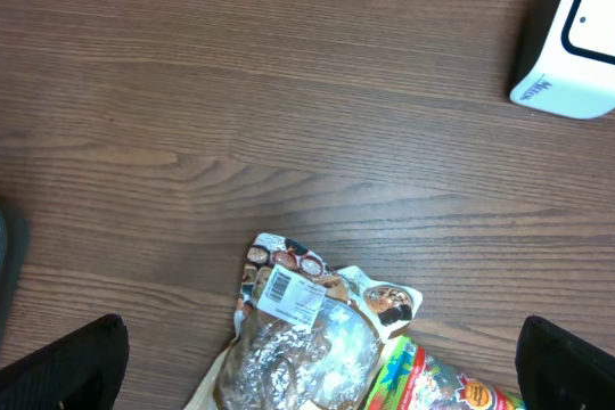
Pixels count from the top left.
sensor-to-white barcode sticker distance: 12.0 inches
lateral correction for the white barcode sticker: left
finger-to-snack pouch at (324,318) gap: 8.5 inches
